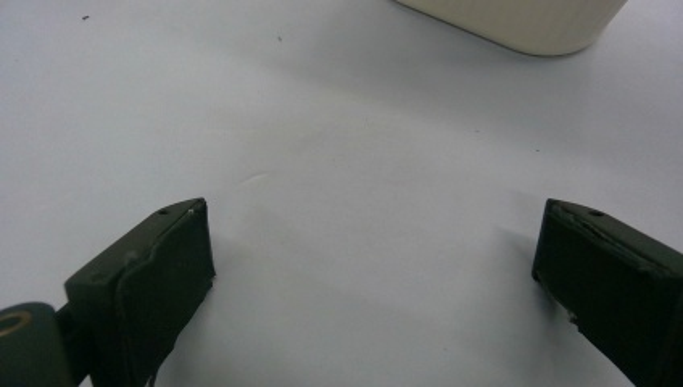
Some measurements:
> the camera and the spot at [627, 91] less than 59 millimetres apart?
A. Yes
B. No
B
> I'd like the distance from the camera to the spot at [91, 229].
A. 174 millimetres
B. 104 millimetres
B
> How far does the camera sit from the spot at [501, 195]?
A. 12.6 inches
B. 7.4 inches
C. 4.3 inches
C
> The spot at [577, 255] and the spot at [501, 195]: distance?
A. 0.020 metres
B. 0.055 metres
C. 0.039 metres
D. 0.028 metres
C
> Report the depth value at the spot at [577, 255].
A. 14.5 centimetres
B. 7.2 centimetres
B
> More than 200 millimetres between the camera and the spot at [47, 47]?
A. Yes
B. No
B
